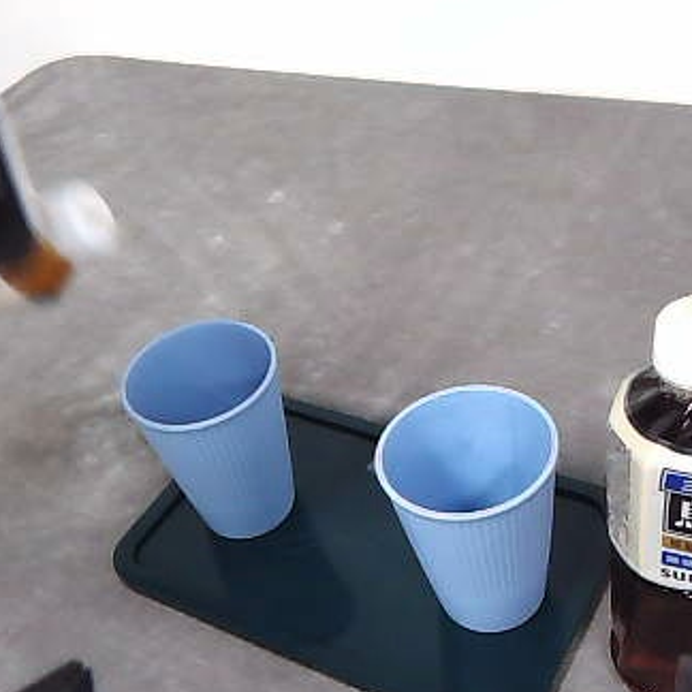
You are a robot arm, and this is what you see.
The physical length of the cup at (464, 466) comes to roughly 0.117 m.
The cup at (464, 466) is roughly 0.073 m across.
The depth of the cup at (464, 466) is 0.485 m.
